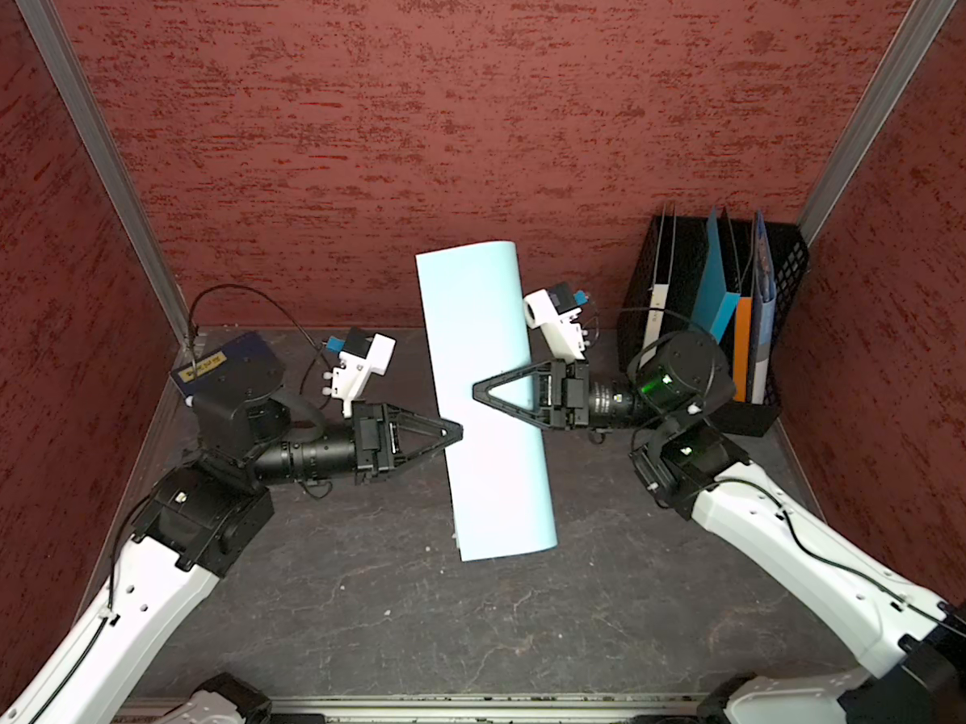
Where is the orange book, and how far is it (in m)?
(741, 350), 0.937 m
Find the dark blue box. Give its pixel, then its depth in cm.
(242, 374), 46.6 cm
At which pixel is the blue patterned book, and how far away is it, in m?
(762, 300), 0.867 m
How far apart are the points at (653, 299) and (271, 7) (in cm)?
67.8
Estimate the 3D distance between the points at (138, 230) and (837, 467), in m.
1.290
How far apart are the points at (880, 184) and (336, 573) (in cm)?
103.0
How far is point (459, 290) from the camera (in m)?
0.570
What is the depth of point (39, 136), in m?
0.818
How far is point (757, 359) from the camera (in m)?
0.941
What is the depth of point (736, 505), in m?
0.509
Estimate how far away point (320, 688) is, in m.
0.801
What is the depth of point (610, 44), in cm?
82.5
